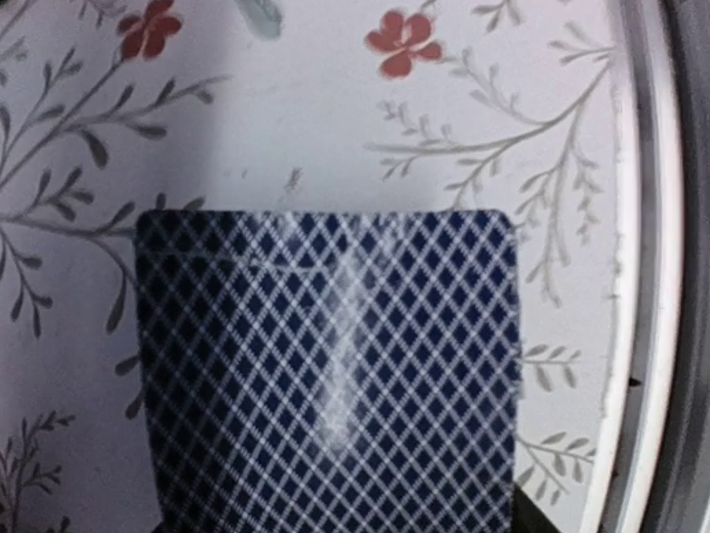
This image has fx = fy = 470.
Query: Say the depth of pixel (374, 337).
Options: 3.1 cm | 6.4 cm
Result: 6.4 cm
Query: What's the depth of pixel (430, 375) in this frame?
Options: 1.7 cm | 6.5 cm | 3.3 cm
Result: 6.5 cm
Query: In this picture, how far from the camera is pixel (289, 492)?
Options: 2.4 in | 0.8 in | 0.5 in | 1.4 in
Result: 2.4 in
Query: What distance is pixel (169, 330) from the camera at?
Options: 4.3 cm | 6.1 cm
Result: 6.1 cm
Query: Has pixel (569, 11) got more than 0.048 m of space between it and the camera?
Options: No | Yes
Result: Yes
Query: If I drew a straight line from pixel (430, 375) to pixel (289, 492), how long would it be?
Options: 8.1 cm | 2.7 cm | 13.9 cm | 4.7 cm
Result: 2.7 cm
